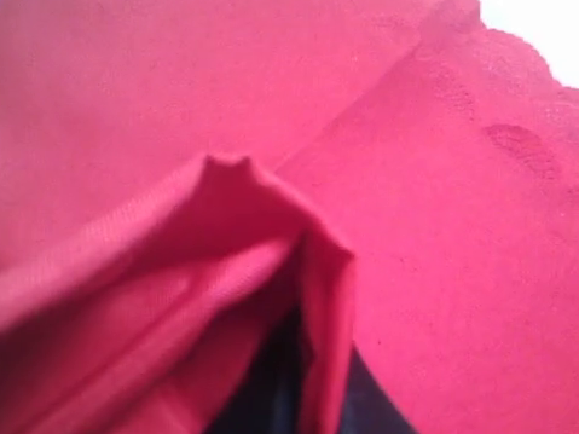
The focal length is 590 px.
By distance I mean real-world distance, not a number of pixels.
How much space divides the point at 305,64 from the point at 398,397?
5.15 inches

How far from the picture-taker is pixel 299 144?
9.01 inches

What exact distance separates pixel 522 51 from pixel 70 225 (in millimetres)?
186

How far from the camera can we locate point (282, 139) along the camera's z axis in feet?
0.756

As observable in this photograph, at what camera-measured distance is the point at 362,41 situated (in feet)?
0.769

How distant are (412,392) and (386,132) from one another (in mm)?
95

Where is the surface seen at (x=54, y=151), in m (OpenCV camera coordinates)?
(-0.093, -0.026, 0.240)

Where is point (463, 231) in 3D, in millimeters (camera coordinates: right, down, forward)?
(63, 5, 212)

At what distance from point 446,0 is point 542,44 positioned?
40 millimetres

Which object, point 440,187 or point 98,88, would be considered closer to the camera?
point 440,187

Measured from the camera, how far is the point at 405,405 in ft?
0.648

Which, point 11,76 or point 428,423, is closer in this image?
point 428,423

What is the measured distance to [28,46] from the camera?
0.838 ft

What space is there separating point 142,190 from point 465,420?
142 millimetres

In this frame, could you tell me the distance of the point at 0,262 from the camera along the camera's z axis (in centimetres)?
22.9

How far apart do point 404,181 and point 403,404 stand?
79 millimetres

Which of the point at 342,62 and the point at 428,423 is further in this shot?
the point at 342,62

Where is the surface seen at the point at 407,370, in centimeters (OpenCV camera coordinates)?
(4.0, 5.2, 20.0)

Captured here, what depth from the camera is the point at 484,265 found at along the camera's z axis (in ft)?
0.681

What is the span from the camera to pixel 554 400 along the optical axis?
19.3 centimetres

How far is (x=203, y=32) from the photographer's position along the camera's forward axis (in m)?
0.248
